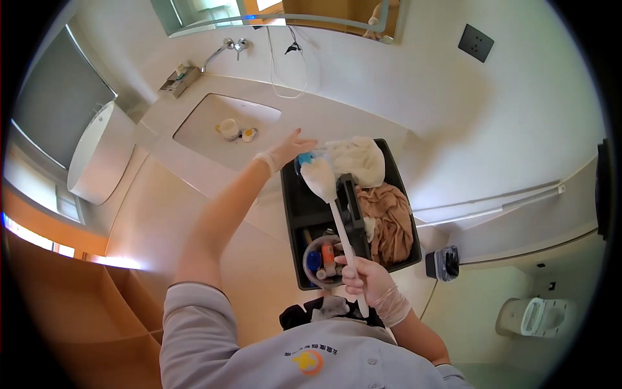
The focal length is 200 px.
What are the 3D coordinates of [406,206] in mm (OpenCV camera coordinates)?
(265, 45, 489)

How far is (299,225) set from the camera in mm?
610

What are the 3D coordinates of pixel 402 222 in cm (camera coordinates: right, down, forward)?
(25.2, 8.6, 48.2)

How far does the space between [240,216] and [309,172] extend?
0.623 feet

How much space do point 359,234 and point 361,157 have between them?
0.670 feet

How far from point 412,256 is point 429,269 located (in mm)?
1107

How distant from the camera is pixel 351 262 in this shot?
0.372 metres

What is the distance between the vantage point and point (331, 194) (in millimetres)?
461

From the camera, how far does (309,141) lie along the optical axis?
0.468 metres

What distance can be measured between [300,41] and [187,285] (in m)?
0.753

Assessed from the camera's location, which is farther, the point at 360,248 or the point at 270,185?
the point at 270,185

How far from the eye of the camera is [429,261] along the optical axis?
50.32 inches

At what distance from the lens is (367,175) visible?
0.509 meters

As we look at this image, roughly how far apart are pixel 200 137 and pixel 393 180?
907 millimetres

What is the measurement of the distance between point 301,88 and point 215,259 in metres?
0.737

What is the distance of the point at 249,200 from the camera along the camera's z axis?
363 millimetres

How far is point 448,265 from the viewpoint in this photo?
118.8 centimetres

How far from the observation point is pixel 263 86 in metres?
1.014

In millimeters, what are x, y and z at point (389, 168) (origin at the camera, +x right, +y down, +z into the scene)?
(237, -65, 547)
